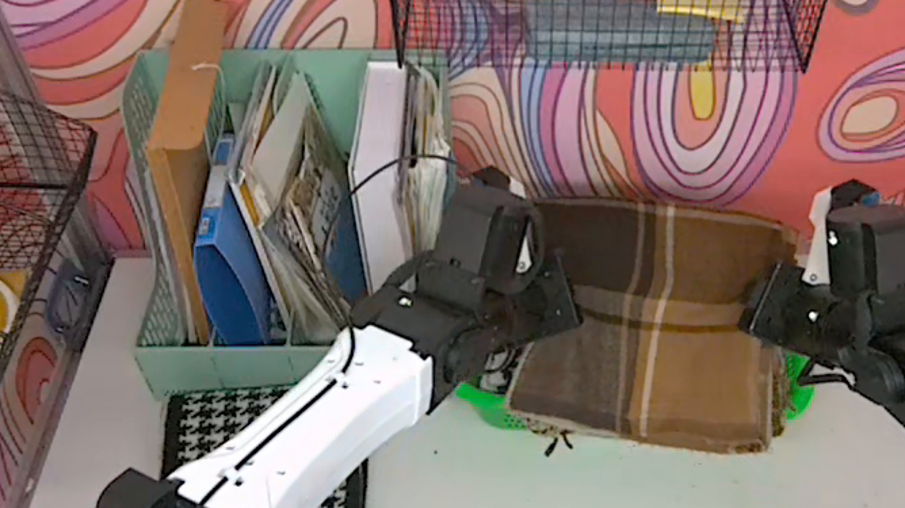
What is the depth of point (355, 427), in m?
0.581
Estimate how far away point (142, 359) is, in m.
1.037
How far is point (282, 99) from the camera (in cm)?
101.2
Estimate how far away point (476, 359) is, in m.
0.687
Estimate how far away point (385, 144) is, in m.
0.957
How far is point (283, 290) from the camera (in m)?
1.049
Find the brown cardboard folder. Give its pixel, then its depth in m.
(180, 156), 0.847 m
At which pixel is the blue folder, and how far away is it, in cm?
(237, 301), 98.0 cm
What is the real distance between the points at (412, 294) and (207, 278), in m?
0.362
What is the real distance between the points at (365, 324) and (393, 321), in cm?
1.9
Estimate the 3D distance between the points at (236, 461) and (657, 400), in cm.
47.3
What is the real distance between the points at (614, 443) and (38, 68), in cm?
72.5
